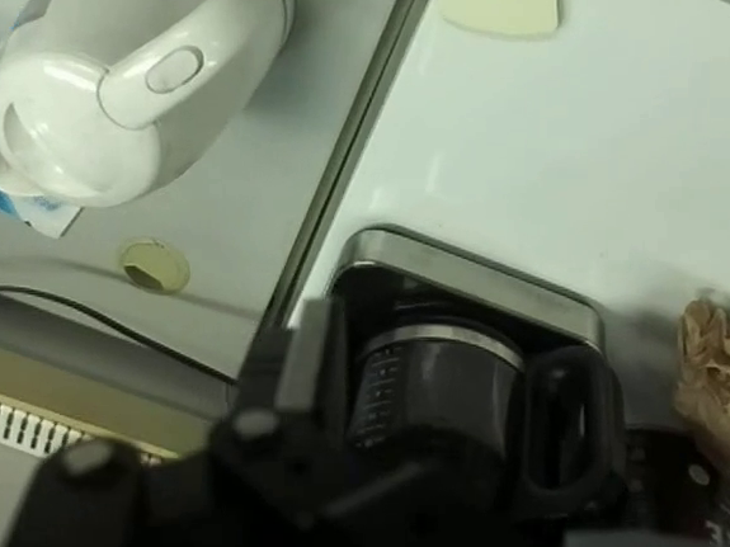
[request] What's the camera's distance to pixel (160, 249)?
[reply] approximately 0.930 m
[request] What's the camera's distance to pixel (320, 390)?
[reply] approximately 0.130 m
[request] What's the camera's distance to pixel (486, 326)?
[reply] approximately 0.635 m
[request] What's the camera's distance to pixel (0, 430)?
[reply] approximately 0.910 m
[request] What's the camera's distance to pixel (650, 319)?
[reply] approximately 0.674 m
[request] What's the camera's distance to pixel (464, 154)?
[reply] approximately 0.624 m
